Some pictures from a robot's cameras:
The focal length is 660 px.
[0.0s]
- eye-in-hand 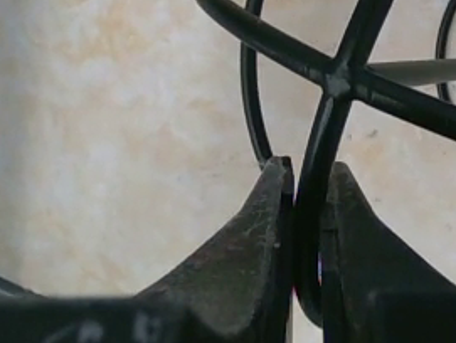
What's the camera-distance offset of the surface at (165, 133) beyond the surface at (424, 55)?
11 cm
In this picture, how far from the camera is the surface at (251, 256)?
10 cm
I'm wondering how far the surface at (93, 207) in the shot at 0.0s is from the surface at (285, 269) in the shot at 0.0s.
41 cm
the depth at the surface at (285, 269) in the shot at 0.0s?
9 cm
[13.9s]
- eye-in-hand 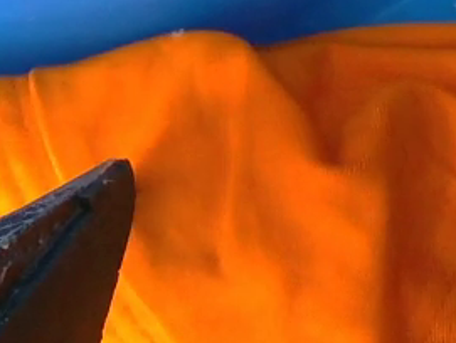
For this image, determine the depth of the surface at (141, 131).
16 cm
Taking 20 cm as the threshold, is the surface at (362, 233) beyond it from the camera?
no
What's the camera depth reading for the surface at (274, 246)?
15 cm
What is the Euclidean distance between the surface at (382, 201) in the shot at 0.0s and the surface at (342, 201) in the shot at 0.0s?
26 cm
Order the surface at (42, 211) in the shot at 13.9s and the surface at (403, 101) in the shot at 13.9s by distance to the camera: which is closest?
the surface at (42, 211) in the shot at 13.9s
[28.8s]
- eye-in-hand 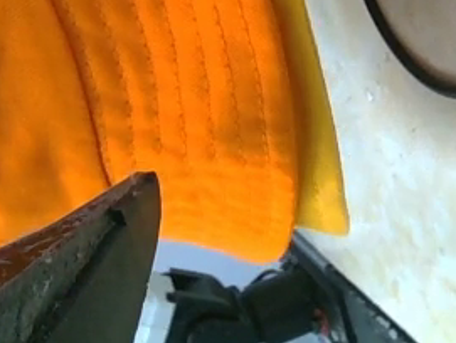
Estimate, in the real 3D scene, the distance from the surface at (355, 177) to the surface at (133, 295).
31 cm
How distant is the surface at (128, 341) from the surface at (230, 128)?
6 cm
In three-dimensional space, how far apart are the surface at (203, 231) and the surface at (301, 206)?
3 cm
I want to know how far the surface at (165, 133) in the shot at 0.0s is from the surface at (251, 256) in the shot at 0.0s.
35 cm
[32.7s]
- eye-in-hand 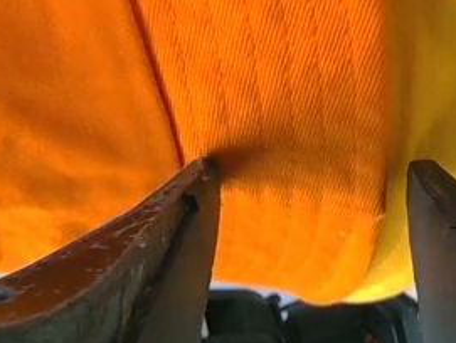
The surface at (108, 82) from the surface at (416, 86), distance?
7 cm
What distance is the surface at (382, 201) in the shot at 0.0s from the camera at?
36 cm
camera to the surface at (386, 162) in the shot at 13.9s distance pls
15 cm
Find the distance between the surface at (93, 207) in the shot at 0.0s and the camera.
49 cm
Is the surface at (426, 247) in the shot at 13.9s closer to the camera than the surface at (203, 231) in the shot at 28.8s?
yes
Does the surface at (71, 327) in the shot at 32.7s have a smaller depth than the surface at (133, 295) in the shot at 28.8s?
yes
